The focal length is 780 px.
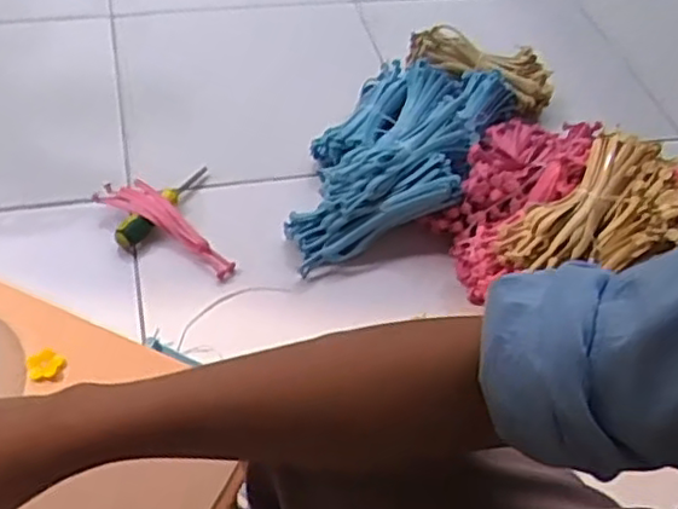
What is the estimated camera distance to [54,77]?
65.68 inches

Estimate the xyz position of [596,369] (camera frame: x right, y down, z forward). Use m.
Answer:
(0.101, 0.045, 0.310)

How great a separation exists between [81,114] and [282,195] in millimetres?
1015

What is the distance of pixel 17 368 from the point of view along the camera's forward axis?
1.703ft

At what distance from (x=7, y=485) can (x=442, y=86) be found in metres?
0.77

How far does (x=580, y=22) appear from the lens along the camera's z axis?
1348 mm

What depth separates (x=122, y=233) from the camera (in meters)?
0.88

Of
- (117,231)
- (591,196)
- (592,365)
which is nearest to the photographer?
(592,365)

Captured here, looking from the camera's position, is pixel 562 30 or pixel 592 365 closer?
pixel 592 365

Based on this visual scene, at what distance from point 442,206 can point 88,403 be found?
1.935 feet

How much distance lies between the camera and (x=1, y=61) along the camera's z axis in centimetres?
160.1

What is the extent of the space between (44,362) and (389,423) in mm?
278

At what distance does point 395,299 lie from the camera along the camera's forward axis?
35.90 inches

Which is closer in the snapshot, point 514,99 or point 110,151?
point 514,99

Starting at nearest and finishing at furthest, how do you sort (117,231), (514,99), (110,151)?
(117,231) < (514,99) < (110,151)

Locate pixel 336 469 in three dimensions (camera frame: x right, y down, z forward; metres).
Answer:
(-0.001, 0.102, 0.375)

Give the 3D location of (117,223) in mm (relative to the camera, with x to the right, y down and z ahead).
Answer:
(-261, -37, 919)

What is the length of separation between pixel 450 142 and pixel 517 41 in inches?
20.36

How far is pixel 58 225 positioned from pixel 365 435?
2.110 ft

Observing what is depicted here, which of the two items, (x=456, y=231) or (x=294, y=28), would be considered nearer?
(x=456, y=231)

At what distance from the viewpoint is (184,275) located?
2.867 ft

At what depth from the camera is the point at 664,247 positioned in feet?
2.48

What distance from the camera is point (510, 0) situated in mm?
1264
